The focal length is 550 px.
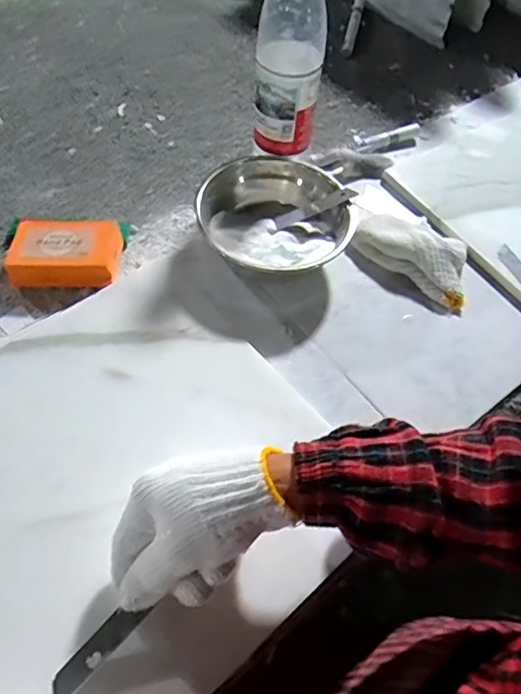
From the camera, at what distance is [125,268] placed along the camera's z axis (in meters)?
0.535

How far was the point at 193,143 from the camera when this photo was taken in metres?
0.651

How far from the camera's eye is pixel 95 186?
59.5 cm

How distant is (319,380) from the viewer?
47.3cm

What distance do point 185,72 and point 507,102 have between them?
432 millimetres

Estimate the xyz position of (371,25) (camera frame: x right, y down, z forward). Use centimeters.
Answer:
(16.7, -48.3, 82.4)

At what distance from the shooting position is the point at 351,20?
828 mm

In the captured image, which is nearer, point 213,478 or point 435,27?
point 213,478

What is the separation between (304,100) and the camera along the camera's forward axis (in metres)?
0.540

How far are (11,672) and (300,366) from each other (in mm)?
300

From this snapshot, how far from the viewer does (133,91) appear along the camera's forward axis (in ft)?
2.278

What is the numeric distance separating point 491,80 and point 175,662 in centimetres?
80.8

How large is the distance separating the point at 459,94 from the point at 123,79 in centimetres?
45.0

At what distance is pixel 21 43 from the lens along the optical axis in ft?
2.401

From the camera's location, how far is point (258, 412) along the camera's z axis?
0.445 meters

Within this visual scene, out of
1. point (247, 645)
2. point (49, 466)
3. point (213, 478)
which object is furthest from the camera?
point (49, 466)

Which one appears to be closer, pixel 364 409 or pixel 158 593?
pixel 158 593

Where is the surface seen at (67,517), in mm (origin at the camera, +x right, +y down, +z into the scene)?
(-136, 120, 387)

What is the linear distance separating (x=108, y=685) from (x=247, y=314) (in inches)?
11.85

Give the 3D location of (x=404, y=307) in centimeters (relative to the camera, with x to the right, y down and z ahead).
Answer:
(13.7, -3.8, 52.5)

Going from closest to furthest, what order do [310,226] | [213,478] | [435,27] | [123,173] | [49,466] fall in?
[213,478] < [49,466] < [310,226] < [123,173] < [435,27]

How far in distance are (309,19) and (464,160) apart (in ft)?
0.803

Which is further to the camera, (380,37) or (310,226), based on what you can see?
(380,37)
